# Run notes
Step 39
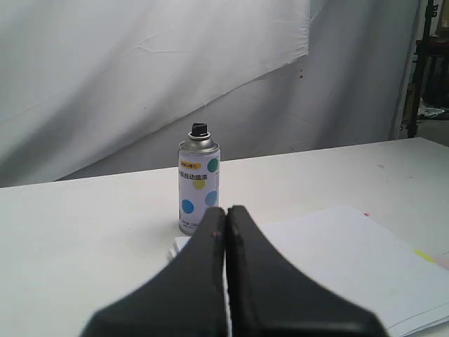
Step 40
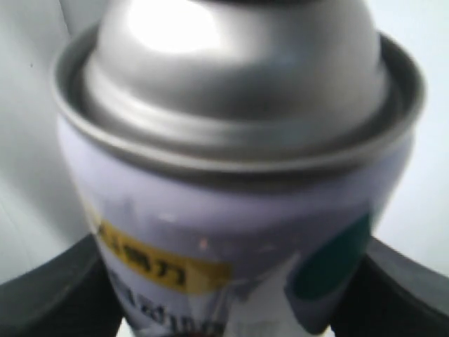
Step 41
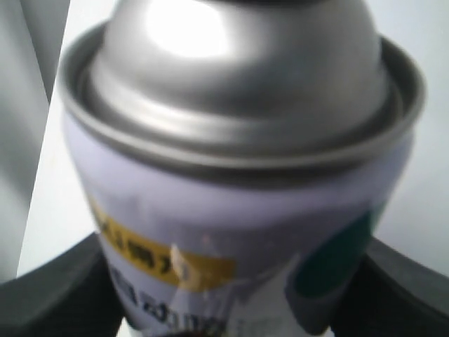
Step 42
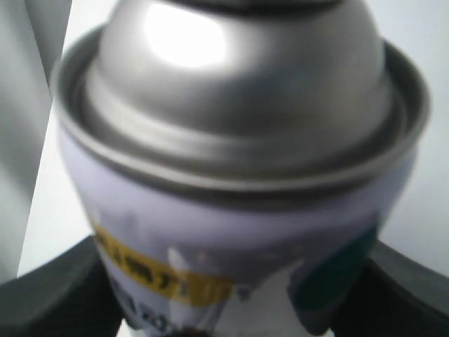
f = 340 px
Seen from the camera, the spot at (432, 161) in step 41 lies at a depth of 0.147 m.
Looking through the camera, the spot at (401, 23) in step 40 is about 0.199 m away.
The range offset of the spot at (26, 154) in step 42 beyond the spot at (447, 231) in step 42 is 0.509 m.
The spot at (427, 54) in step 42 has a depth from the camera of 0.147 m.
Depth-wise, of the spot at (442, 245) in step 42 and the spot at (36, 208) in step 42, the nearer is the spot at (442, 245) in step 42.
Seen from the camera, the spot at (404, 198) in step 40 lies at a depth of 0.195 m.
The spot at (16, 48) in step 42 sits 0.569 m from the camera.
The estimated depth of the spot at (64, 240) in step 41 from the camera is 0.407 m.
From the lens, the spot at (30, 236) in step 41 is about 0.485 m away.
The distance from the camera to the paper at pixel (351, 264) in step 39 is 0.454 m.
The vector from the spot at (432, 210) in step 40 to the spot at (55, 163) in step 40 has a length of 0.621 m.
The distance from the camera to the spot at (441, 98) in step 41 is 0.144 m.
